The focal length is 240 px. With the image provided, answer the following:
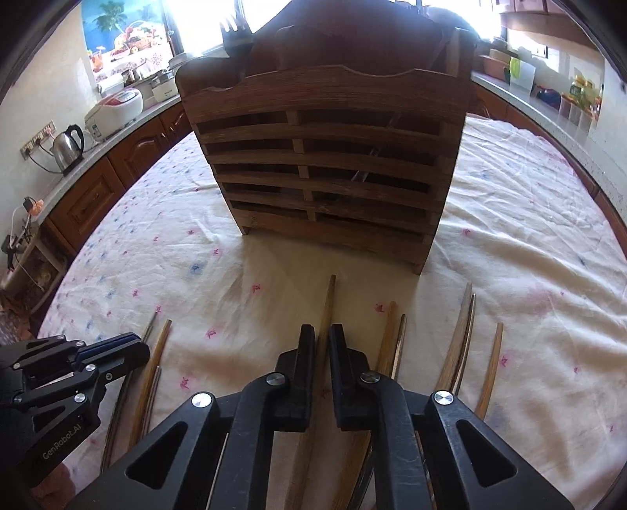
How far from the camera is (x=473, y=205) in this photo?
0.18 meters

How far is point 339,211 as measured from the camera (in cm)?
13.0

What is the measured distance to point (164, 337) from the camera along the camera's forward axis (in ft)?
0.44

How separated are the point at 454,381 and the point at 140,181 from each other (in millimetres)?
472

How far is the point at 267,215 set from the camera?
6.19 inches

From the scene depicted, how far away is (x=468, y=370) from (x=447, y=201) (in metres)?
0.14

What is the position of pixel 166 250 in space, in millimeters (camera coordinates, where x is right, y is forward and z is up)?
(-136, 185, 17)

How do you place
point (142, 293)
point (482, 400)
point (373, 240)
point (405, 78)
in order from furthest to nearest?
point (142, 293) → point (373, 240) → point (482, 400) → point (405, 78)

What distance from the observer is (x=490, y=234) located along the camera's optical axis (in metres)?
0.15

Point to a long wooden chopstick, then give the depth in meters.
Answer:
(328, 302), 0.139 meters

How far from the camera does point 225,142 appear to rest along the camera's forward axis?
0.12 meters

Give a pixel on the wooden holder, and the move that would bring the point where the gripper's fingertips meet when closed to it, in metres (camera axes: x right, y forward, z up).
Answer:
(325, 157), offset (0.002, -0.024, 0.089)

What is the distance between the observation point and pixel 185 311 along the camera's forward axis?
14.6cm

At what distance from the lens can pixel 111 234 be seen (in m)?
0.22

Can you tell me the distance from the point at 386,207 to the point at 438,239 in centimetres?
6.6

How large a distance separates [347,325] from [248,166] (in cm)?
10.9

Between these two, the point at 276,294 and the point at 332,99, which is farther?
the point at 276,294

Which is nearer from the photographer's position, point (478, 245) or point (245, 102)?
point (245, 102)

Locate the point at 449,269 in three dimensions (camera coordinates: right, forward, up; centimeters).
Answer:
(8.6, 14.3, 0.0)
